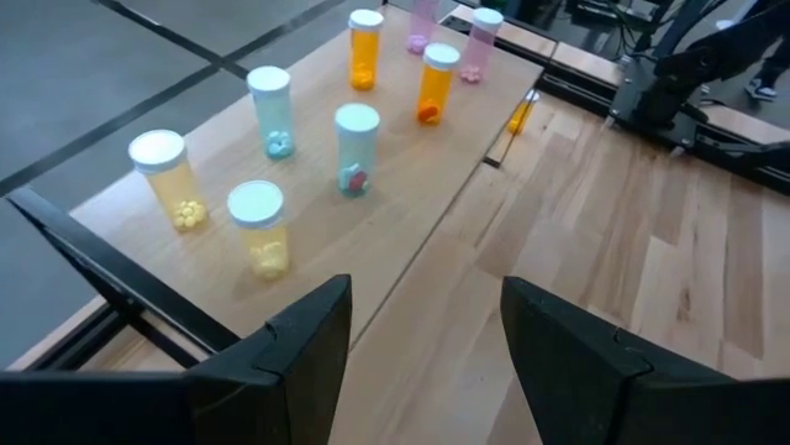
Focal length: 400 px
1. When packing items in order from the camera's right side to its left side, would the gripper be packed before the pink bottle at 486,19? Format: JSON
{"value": "no"}
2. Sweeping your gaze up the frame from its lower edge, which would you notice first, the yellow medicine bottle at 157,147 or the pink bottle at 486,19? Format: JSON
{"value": "the yellow medicine bottle"}
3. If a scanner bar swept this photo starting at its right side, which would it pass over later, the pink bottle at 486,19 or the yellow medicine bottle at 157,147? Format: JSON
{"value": "the yellow medicine bottle"}
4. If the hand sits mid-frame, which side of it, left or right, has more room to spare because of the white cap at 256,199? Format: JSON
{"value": "right"}
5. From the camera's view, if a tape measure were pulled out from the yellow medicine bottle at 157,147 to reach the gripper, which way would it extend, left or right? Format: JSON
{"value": "right"}
